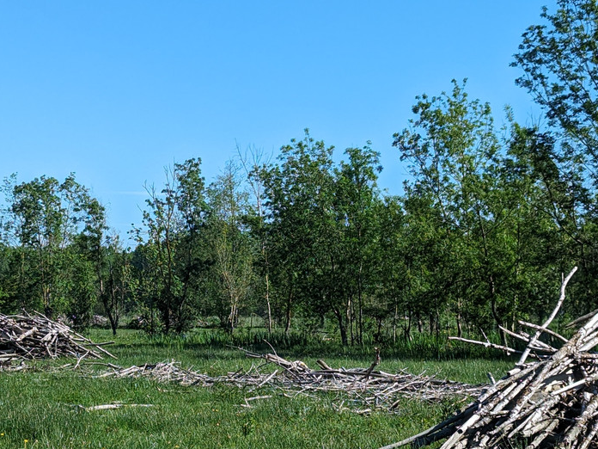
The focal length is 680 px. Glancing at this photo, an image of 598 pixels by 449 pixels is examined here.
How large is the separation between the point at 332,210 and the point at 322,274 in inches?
110

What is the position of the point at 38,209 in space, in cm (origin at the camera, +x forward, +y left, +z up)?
(4097, 1603, 92)

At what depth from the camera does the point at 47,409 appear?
10.3 m

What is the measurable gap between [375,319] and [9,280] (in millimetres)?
23499

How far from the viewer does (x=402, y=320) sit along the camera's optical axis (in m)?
34.2

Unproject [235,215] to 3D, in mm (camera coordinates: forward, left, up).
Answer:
(39689, 3725, 501)

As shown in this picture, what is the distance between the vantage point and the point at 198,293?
3830cm

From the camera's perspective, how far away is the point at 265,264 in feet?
111

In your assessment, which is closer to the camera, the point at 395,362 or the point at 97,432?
the point at 97,432

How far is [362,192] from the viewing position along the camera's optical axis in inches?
1140

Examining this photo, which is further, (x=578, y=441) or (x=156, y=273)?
(x=156, y=273)

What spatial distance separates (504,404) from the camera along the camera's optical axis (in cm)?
675

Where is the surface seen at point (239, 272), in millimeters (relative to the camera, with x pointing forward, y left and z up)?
(38775, 3449, -2737)

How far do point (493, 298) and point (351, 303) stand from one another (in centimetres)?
725

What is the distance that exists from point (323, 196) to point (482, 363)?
38.4 feet

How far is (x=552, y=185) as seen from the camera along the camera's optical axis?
943 inches

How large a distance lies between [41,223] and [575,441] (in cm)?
3899

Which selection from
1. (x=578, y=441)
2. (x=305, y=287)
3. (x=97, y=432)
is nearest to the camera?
(x=578, y=441)

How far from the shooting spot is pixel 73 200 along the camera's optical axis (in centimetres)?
4180

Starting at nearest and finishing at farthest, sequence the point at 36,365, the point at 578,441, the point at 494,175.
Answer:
the point at 578,441 < the point at 36,365 < the point at 494,175

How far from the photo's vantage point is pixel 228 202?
132 feet

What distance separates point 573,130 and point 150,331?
25415mm

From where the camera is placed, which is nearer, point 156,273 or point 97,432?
point 97,432
